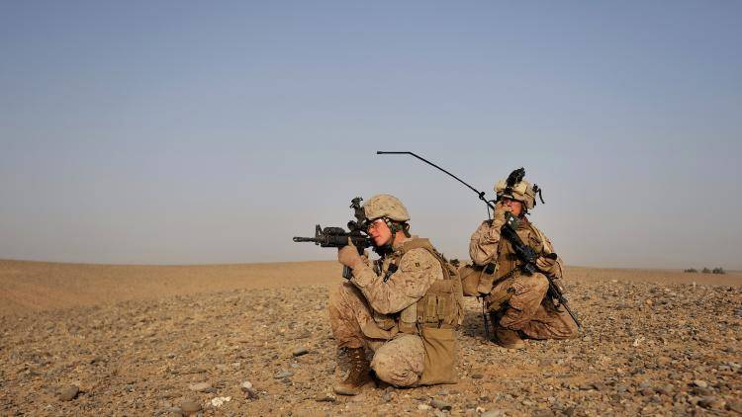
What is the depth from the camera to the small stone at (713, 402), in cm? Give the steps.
Opposite edges: (697, 402), (726, 403)
Real span across the view: about 24.1 cm
Apparent span = sqrt((726 - 697)^2 + (403 - 402)^2) = 29 px
Focal length: about 630 px
Depth = focal length * real span / apparent span = 630 * 24.1 / 29 = 523.6 cm
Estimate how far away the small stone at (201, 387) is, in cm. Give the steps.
Opposite edges: (188, 387), (212, 387)
Real span across the view: about 28.3 cm
Apparent span = 212 - 188 = 24 px
Depth = focal length * real span / apparent span = 630 * 28.3 / 24 = 742.9 cm
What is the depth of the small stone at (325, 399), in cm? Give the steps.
Opposite edges: (315, 398), (336, 399)
Real span across the view: about 22.0 cm
Apparent span = sqrt((336 - 315)^2 + (399 - 398)^2) = 21 px
Depth = focal length * real span / apparent span = 630 * 22.0 / 21 = 660.0 cm
